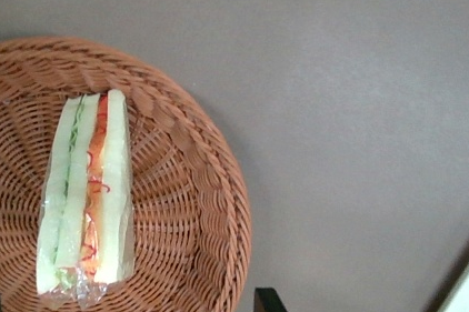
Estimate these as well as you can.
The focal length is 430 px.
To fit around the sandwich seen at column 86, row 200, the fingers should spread 5.6 centimetres.
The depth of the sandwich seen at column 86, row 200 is 26.9 centimetres.
